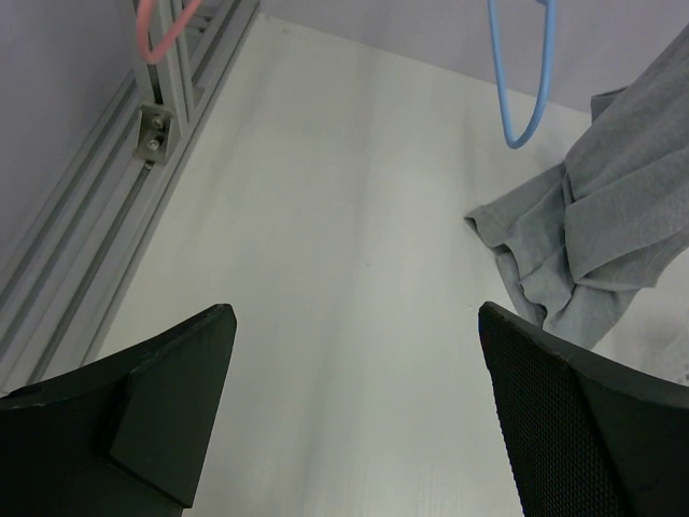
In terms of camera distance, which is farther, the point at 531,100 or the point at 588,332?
the point at 531,100

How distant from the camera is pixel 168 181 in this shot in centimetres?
44.4

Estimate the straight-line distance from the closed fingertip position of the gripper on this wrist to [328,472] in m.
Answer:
0.27

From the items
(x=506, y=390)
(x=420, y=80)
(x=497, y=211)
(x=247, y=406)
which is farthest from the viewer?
(x=420, y=80)

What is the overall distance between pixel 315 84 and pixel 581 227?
15.71 inches

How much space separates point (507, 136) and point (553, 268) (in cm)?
22.6

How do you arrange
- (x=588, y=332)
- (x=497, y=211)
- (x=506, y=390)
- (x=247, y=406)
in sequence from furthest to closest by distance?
(x=497, y=211), (x=588, y=332), (x=247, y=406), (x=506, y=390)

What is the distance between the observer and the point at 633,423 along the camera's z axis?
0.07 m

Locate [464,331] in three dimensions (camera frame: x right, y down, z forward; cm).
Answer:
(12.5, 7.9, 46.0)

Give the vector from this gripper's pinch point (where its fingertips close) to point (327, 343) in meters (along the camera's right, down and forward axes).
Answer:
(-0.023, 0.064, 0.269)

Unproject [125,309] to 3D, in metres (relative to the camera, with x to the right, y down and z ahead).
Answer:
(-0.209, 0.047, 0.389)

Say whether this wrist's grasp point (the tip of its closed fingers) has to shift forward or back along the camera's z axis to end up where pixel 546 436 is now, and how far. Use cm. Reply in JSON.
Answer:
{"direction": "back", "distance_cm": 5.3}

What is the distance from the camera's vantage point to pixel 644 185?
1.326 ft

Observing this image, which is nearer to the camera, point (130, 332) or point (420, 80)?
point (130, 332)

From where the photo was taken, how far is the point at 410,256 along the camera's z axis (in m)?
0.49

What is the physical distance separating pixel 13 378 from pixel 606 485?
383 millimetres

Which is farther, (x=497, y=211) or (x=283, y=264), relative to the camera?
(x=497, y=211)

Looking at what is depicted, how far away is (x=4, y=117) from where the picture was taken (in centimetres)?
37.7

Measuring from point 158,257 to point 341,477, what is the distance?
27.2cm

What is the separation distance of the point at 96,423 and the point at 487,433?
0.41m

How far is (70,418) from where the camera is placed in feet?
0.22

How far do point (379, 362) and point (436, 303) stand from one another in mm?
99

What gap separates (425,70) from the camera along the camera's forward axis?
675 millimetres

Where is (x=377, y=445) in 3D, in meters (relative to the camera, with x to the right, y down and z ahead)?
(0.025, 0.170, 0.382)

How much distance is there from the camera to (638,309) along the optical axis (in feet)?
1.75

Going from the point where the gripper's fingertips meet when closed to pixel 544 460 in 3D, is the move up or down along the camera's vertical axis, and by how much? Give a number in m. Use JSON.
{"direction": "down", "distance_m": 0.028}

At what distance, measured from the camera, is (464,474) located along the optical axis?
15.25 inches
